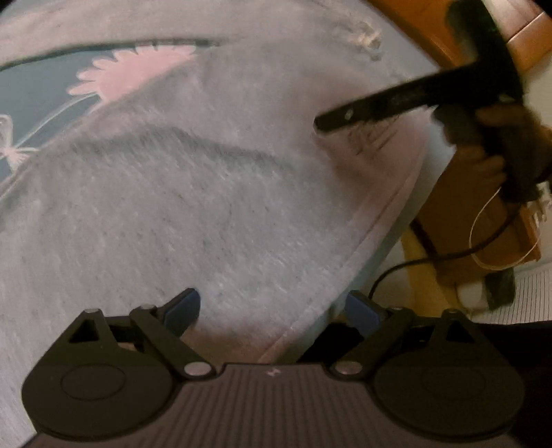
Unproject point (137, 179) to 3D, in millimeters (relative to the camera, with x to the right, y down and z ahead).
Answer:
(-89, -34, 146)

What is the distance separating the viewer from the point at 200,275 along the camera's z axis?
0.145 m

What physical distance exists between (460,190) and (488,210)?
118mm

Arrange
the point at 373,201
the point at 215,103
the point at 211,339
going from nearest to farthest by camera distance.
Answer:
the point at 211,339 < the point at 215,103 < the point at 373,201

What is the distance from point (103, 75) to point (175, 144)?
114 millimetres

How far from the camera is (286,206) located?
18.1 cm

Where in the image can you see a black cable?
(448, 256)

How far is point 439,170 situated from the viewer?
300 mm

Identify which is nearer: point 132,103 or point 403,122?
point 132,103

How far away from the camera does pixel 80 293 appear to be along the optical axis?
11.3 centimetres

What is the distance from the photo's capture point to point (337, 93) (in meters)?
0.254

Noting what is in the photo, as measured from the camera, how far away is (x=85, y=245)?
0.122 meters

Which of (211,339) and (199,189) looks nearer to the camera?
(211,339)

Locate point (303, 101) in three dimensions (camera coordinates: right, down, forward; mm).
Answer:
(27, -127, 227)

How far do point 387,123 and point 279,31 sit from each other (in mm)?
185

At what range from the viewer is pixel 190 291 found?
0.117 meters

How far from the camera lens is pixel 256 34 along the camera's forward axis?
0.242 meters

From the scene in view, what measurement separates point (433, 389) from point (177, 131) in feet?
0.647
